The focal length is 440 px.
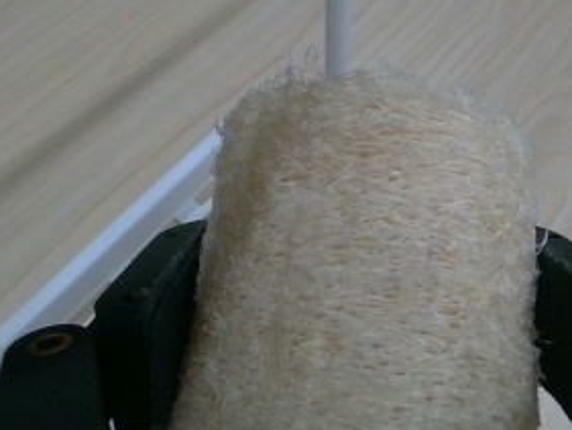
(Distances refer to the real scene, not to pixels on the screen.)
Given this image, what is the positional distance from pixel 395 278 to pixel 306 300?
0.52 inches

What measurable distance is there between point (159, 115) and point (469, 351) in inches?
6.66

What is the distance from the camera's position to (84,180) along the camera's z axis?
183 millimetres

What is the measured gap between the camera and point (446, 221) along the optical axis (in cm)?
6.6

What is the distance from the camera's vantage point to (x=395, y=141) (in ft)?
0.22

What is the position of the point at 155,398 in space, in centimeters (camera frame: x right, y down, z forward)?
(-2.0, 2.8, 6.8)

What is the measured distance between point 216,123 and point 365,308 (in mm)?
147

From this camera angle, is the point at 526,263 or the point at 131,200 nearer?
the point at 526,263

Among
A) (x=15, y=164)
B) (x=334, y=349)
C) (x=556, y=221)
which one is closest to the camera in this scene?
(x=334, y=349)

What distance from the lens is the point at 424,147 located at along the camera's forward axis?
0.07m

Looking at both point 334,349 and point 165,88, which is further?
point 165,88

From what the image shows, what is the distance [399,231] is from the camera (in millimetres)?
64

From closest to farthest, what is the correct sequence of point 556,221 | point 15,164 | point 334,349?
point 334,349, point 556,221, point 15,164

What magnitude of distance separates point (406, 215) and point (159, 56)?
0.594 ft

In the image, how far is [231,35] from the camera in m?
0.21

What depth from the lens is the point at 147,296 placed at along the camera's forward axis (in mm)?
68

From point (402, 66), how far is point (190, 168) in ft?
0.35

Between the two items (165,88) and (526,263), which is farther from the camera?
(165,88)

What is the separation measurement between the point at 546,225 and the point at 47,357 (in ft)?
0.54

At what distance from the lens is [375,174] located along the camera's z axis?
0.07m

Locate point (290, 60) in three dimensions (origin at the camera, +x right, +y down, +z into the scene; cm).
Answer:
(0.2, -7.0, 20.2)

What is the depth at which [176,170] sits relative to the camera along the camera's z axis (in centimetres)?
16.5

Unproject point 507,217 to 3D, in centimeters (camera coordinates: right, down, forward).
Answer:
(3.7, 0.0, 7.0)
